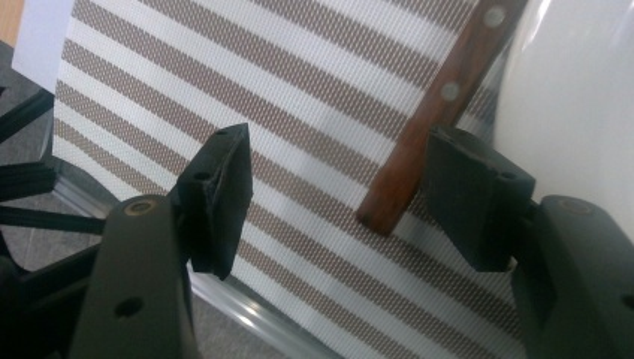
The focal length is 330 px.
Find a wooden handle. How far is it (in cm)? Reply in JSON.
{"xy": [485, 33], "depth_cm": 11.6}
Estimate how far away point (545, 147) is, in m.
0.117
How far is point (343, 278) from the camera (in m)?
0.148
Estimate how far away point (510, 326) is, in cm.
13.1
